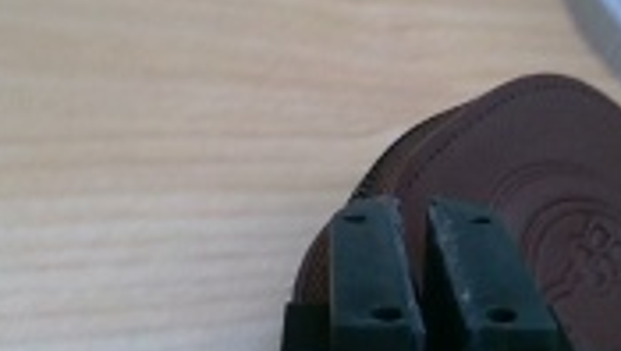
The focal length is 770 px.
Tell me: the point at [157, 111] or the point at [12, 221], which is nearer the camera?
(A) the point at [12, 221]
(B) the point at [157, 111]

A

Depth estimate for the point at [79, 33], please.
(A) 98 millimeters
(B) 46 millimeters
(C) 22 millimeters
(D) 208 millimeters

D

The point at [267, 214] — depth?
(A) 382 millimeters
(B) 180 millimeters

B

How far from the point at [267, 214] is the point at [79, 33]?
(A) 37 millimeters
(B) 74 millimeters
(C) 26 millimeters
(D) 52 millimeters

B

